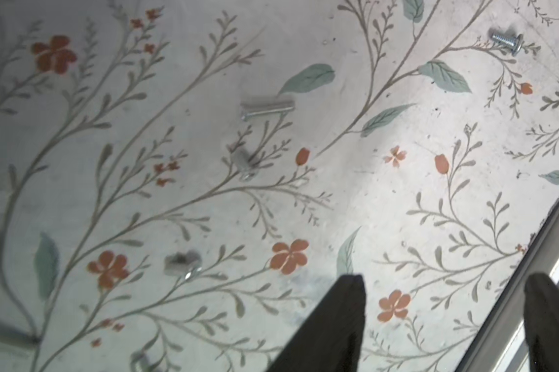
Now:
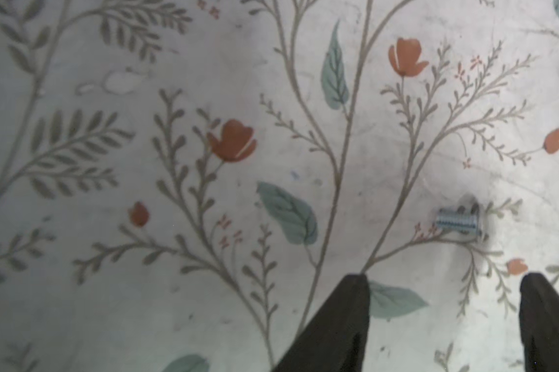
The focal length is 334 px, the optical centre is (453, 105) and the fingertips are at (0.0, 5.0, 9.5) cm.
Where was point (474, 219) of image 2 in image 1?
[515, 44]
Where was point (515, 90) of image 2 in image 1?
out of view
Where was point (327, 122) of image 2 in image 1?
out of view
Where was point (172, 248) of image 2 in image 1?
out of view
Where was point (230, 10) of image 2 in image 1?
out of view
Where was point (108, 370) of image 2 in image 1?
[275, 53]
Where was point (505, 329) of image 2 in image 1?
[509, 127]
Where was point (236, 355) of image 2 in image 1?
[352, 76]
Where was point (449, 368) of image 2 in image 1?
[470, 139]
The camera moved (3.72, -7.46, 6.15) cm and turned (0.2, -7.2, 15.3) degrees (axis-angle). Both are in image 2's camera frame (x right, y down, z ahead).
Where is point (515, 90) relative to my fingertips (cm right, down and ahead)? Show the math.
Match in image 1: out of view, so can't triangulate
Estimated depth ≈ 11.4 cm
Right of the camera = (x − centre x) × depth ÷ focal length = (515 − 453) × 11.4 ÷ 334 = 2.1 cm
Down from the camera = (y − centre y) × depth ÷ focal length = (90 − 105) × 11.4 ÷ 334 = -0.5 cm
Offset = (right, down, depth) − fingertips = (2.1, -0.5, 11.4) − (0.0, 5.0, 9.5) = (2.1, -5.5, 1.9) cm
Would the fingertips close on that exact spot? no
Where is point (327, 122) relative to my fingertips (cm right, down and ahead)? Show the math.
Match in image 1: out of view, so can't triangulate
Estimated depth ≈ 10.1 cm
Right of the camera = (x − centre x) × depth ÷ focal length = (327 − 453) × 10.1 ÷ 334 = -3.8 cm
Down from the camera = (y − centre y) × depth ÷ focal length = (122 − 105) × 10.1 ÷ 334 = 0.5 cm
Offset = (right, down, depth) − fingertips = (-3.8, 0.5, 10.1) − (0.0, 5.0, 9.5) = (-3.8, -4.5, 0.6) cm
Would the fingertips close on that exact spot? no
